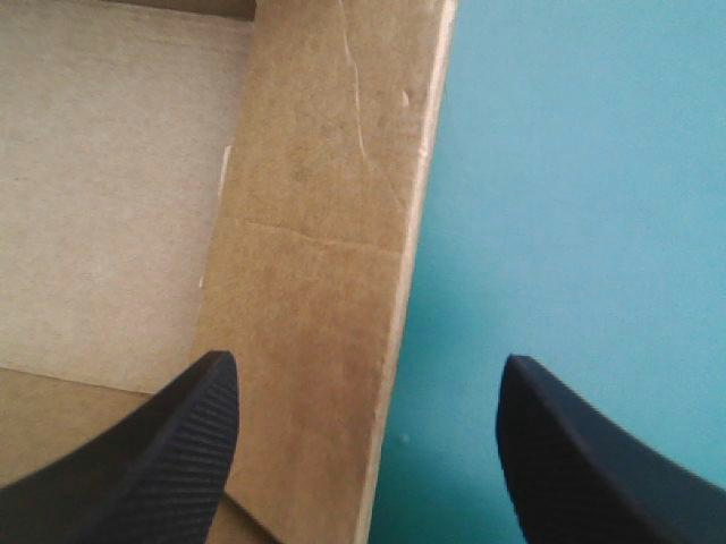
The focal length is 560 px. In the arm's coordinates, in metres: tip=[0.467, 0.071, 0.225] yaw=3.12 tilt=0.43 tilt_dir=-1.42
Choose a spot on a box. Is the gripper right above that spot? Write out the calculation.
Box: at (137, 159)
Spot straight below the gripper: (370, 386)
Offset right in the picture ≈ -0.115 m
Offset up in the picture ≈ 0.078 m
Picture right, in the arm's axes = (cos(yaw), sin(yaw)) = (cos(3.12), sin(3.12)) = (-1.000, 0.022)
Picture up, in the arm's axes = (-sin(yaw), cos(yaw)) = (-0.022, -1.000)
Move = offset right · picture right + offset up · picture up = -0.115 · (-1.000, 0.022) + 0.078 · (-0.022, -1.000) = (0.113, -0.081) m
Target = tip + move = (0.467, 0.071) + (0.113, -0.081) = (0.580, -0.010) m
Length of the move = √(0.113² + (-0.081)²) = 0.139 m
Lined up (within 0.02 m)? 0.139 ≥ 0.02, so no
